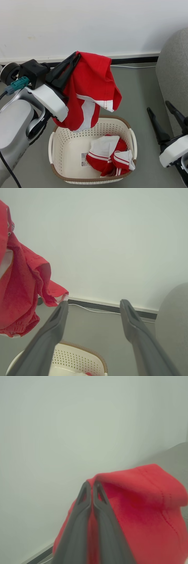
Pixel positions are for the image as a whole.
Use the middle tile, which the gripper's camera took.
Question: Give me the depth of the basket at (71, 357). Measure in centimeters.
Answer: About 47.9 cm

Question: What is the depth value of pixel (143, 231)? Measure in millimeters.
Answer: About 564 mm

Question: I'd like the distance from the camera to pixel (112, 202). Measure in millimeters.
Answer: About 547 mm

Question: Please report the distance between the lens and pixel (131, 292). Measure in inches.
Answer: About 28.8 in

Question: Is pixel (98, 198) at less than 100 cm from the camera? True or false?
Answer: True

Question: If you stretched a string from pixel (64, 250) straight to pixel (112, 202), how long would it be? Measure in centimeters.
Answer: About 32.9 cm

